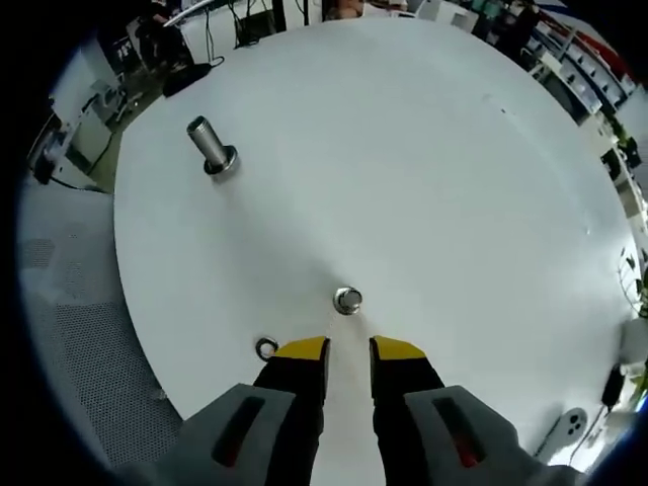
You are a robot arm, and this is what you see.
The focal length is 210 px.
Question: If you stretched a string from the washer seen at [266, 347] straight to the upright stud seen at [348, 301], how long would it be (centimeters)?
Answer: 7.0 cm

Question: How far away does the point at [342, 411] sit from the point where this was shot (centimeters)?
Answer: 12.4 cm

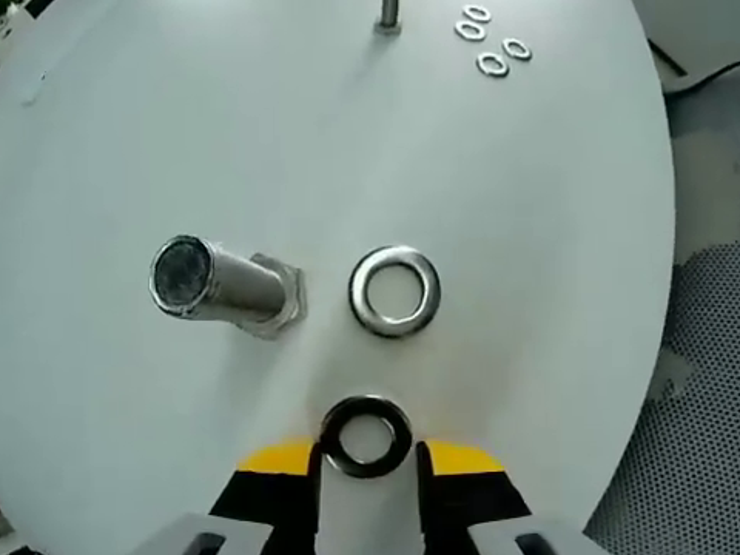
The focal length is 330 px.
Question: If you stretched a string from the white bench seen at [156, 108] straight to the point at [469, 248], how long would it be (centimeters)?
Answer: 18.9 cm

Question: How far away does the point at [413, 306] sit from the point where this was shot (centimeters)?
Answer: 12.6 cm

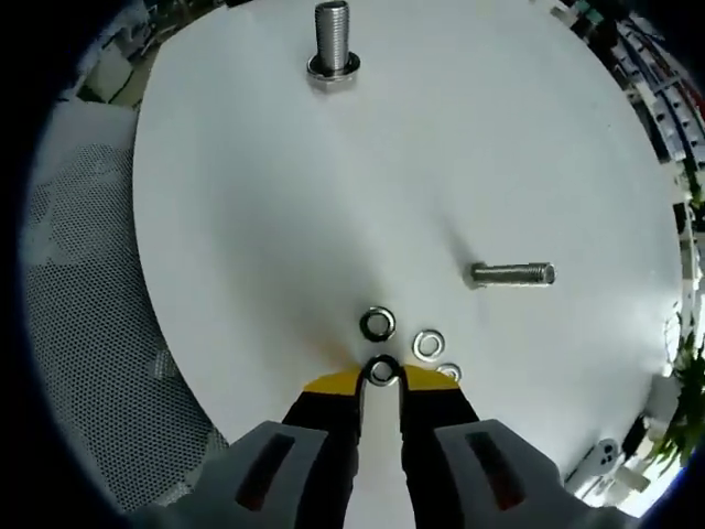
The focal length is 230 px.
Question: If you stretched a string from the white table seen at [253, 220] straight to the loose bolt seen at [512, 273], how long would it be (centimeters)?
Answer: 13.3 cm

Question: How far away does the white table seen at [253, 220] sit from the point where this was shot (centimeters)?
Answer: 11.8 cm

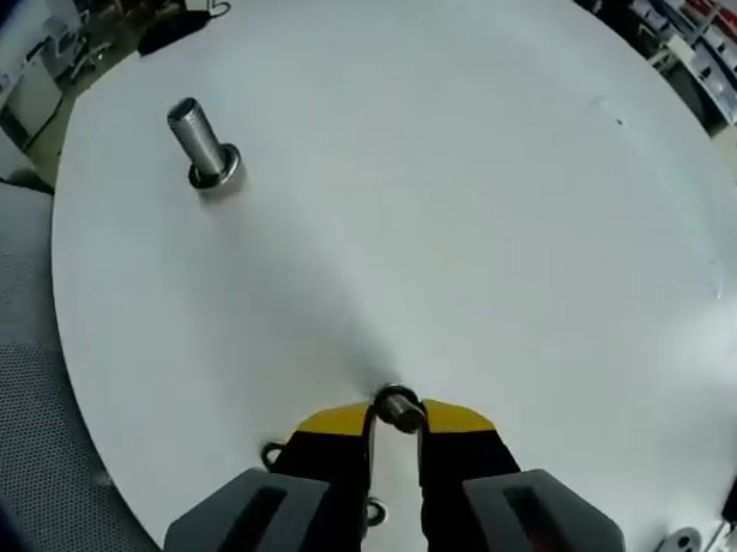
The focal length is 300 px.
Question: If you stretched a string from the white table seen at [474, 186] straight to the point at [446, 192], how long would it be (centimeters)?
Answer: 2.1 cm

Question: How far away does the white table seen at [474, 186] sit from the point where this was shot (centimeters)?
Answer: 17.6 cm

